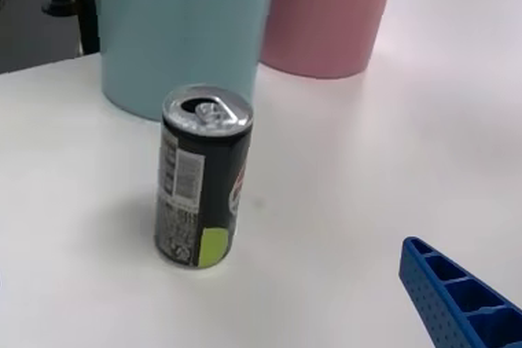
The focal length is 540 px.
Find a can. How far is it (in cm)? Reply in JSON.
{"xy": [205, 175], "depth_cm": 29.9}
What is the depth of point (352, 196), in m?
0.413
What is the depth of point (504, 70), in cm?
64.4
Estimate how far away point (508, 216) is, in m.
0.403
